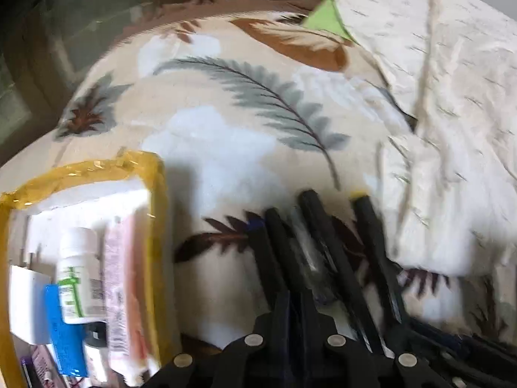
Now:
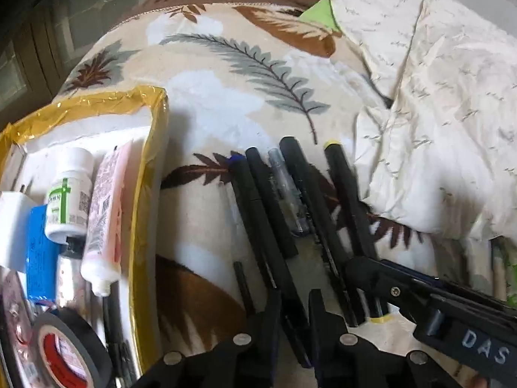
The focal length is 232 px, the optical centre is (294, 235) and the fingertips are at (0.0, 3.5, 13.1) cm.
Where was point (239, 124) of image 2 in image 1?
[251, 175]
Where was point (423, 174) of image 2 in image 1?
[455, 220]
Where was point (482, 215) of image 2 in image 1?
[510, 244]
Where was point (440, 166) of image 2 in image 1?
[472, 207]
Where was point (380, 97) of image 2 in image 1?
[402, 115]
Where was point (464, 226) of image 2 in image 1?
[493, 261]
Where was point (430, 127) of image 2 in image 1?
[461, 160]
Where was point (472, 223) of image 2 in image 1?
[501, 254]
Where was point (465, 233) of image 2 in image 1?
[494, 265]
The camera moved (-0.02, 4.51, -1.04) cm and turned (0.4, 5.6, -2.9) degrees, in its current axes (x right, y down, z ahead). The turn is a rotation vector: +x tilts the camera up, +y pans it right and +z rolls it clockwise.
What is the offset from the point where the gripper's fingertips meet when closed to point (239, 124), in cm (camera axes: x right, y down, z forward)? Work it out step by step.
Match in image 1: (251, 175)
Lens distortion: too large to triangulate
Estimated depth ~ 16.7 cm
Right of the camera ~ -4.4 cm
Down from the camera ~ -8.9 cm
From the fingertips = (right, down, depth) - fingertips = (-4.4, -8.9, 16.7) - (0.0, 3.5, 13.1) = (-4.4, -12.4, 3.6) cm
Would closing now pinch that exact spot? no
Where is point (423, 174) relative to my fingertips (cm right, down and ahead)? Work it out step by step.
Match in image 1: (455, 220)
Lens distortion: too large to triangulate
Estimated depth ~ 17.1 cm
Right of the camera ~ 11.1 cm
Down from the camera ~ -5.2 cm
From the fingertips = (right, down, depth) - fingertips = (11.1, -5.2, 17.1) - (0.0, 3.5, 13.1) = (11.1, -8.7, 4.0) cm
Would closing now pinch that exact spot? no
